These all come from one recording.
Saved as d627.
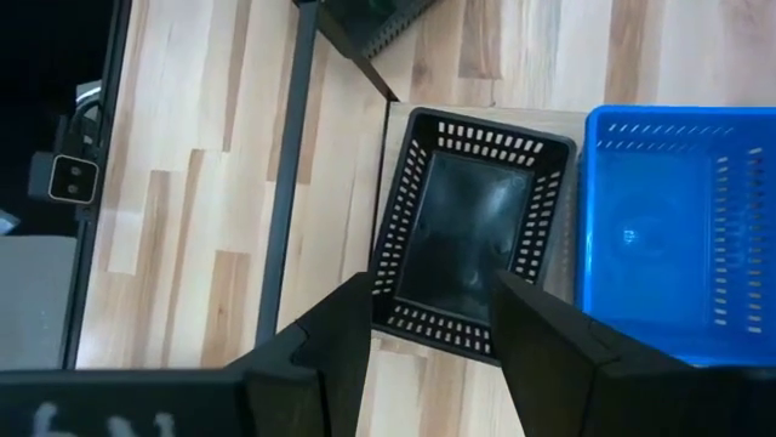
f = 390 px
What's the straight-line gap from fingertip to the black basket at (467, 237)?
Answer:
It measures 21 centimetres.
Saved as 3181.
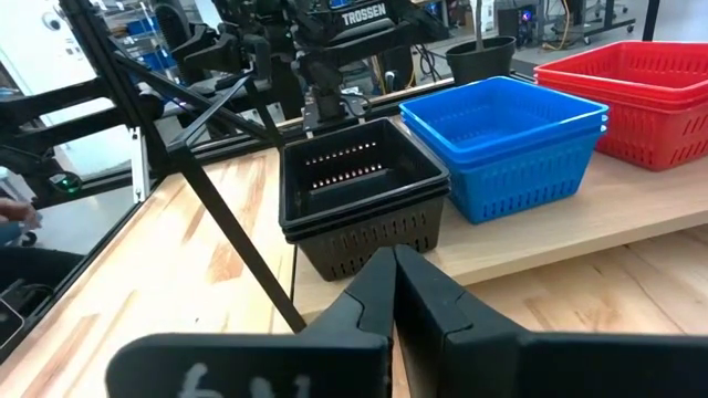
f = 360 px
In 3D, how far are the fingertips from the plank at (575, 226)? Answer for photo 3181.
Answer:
The gap is 22 centimetres.
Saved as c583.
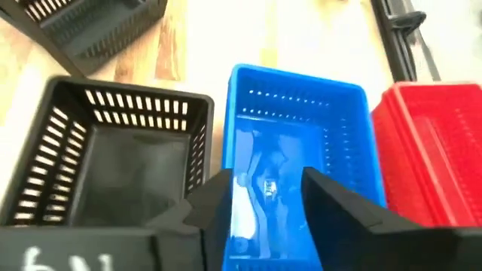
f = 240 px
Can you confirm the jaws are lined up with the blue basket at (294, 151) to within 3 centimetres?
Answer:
no
